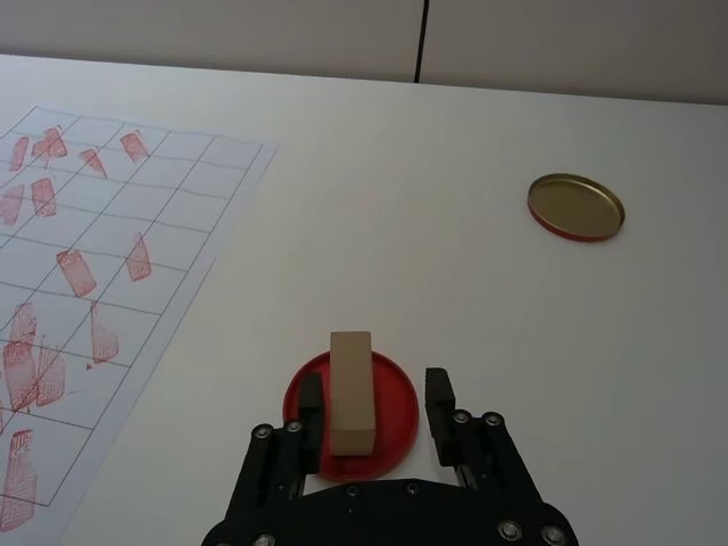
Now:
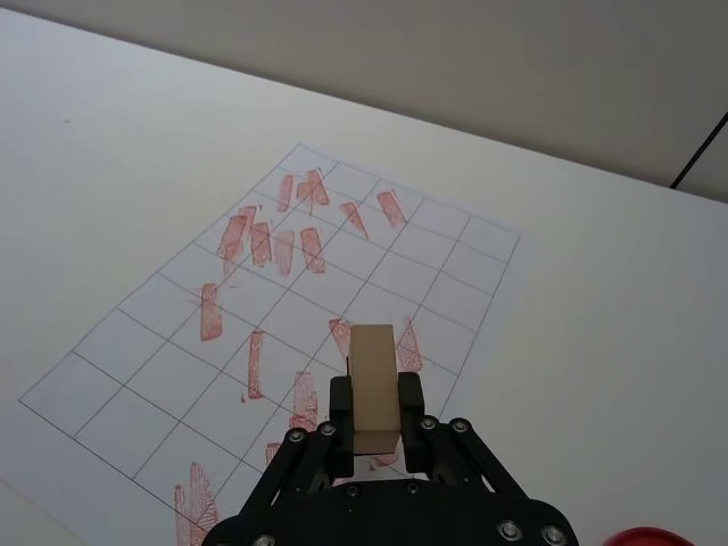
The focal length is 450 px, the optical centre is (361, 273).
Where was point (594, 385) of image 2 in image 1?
[322, 251]
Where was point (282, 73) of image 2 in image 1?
[20, 46]
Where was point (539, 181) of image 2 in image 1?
[285, 97]
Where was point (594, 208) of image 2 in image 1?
[335, 110]
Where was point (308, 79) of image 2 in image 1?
[49, 47]
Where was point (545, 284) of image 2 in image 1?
[282, 180]
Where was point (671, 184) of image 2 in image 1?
[414, 79]
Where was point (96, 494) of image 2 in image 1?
out of view
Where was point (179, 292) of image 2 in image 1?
out of view
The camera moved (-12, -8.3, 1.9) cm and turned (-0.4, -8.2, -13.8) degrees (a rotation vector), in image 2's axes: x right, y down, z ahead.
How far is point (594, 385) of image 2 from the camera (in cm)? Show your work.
Match in image 1: (322, 251)
Lens distortion: small
Without the rotation = (322, 251) rotated by (0.4, 8.2, 13.8) degrees = (393, 247)
Disparity in x = 393 - 594 = -201 px
Pixels from centre = 393 - 361 = 32 px
Depth = (focal length · move right - pixels from centre · move ahead) / disparity = (450 · (-12) - 32 · 1.9) / (-201) = (-5400 - 60.8) / (-201) = -5460.8 / (-201) = 27.2 cm
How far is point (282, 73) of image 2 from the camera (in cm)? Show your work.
Match in image 1: (20, 46)
Lens distortion: small
Without the rotation = (20, 46) rotated by (0.4, 8.2, 13.8) degrees = (167, -1)
Disparity in x = 167 - 282 = -115 px
Pixels from centre = 167 - 361 = -194 px
Depth = (focal length · move right - pixels from centre · move ahead) / disparity = (450 · (-12) - (-194) · 1.9) / (-115) = (-5400 - (-368.6)) / (-115) = -5031.4 / (-115) = 43.8 cm
